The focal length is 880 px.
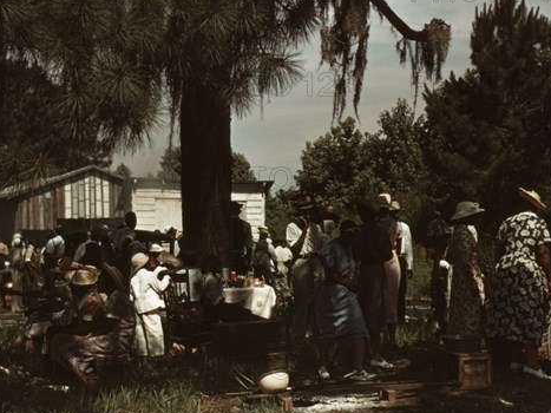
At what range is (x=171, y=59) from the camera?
8.41 meters

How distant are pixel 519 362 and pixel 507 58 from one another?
21.8 meters

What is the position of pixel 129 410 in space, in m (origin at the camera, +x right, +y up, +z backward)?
(-1.16, -1.61, -6.96)

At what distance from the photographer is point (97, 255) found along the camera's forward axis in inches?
442

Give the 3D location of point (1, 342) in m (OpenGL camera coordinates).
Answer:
(-3.53, -1.76, -11.41)

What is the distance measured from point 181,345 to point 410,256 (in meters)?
3.24

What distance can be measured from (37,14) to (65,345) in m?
3.07

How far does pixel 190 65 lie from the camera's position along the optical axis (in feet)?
27.8

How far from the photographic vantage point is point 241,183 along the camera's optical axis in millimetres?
33231

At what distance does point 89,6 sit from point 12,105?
4.01ft

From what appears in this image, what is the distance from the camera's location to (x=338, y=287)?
832cm

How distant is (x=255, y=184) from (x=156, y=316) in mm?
23940

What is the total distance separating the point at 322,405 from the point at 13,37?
3.84 metres

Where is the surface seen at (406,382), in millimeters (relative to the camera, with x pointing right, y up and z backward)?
(1162, -1565, -7775)

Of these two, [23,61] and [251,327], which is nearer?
[23,61]

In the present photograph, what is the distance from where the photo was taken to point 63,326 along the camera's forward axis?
8.64m

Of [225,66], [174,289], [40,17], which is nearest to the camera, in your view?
[40,17]

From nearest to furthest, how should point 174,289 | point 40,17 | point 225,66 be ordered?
point 40,17
point 225,66
point 174,289

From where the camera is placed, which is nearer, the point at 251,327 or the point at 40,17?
the point at 40,17

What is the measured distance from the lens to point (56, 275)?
1036 cm

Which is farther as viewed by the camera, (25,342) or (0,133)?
(25,342)

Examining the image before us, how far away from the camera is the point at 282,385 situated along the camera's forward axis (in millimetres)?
7337

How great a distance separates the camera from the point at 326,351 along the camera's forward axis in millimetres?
9750
